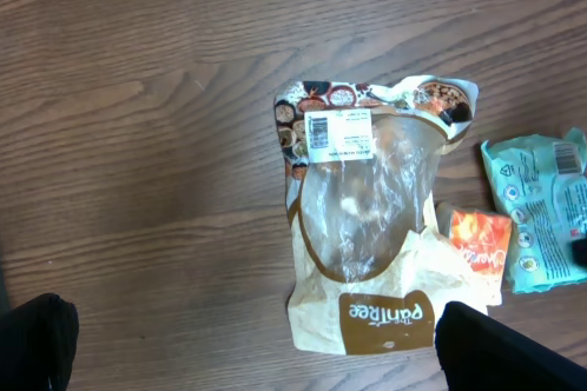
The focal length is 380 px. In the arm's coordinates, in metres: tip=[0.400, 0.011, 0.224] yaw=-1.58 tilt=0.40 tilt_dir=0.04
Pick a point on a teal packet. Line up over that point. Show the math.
Teal packet: pixel (535, 164)
Where the gripper would land: (256, 207)
Gap right in the image ≈ 0.218 m
Gap up in the image ≈ 0.040 m
Image right, in the arm's axes = (cos(yaw), sin(yaw)) = (cos(-1.58), sin(-1.58)) = (-0.009, -1.000)
Image up, in the arm's axes = (-sin(yaw), cos(yaw)) = (1.000, -0.009)
Move = gap right · image right + gap up · image up = 0.218 · (-0.009, -1.000) + 0.040 · (1.000, -0.009) = (0.038, -0.218) m
Goal = tip + move = (0.400, 0.011) + (0.038, -0.218) = (0.438, -0.207) m
Distance to move = √(0.038² + (-0.218)²) = 0.221 m
Lined up before the move (within 0.02 m)? 0.221 ≥ 0.02, so no
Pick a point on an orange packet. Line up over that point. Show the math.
Orange packet: pixel (475, 229)
Where the gripper would land: (256, 207)
Gap right in the image ≈ 0.169 m
Gap up in the image ≈ -0.010 m
Image right, in the arm's axes = (cos(yaw), sin(yaw)) = (cos(-1.58), sin(-1.58)) = (-0.009, -1.000)
Image up, in the arm's axes = (-sin(yaw), cos(yaw)) = (1.000, -0.009)
Move = gap right · image right + gap up · image up = 0.169 · (-0.009, -1.000) + (-0.010) · (1.000, -0.009) = (-0.012, -0.169) m
Goal = tip + move = (0.400, 0.011) + (-0.012, -0.169) = (0.388, -0.158) m
Distance to move = √((-0.012)² + (-0.169)²) = 0.169 m
Lined up before the move (within 0.02 m)? 0.169 ≥ 0.02, so no
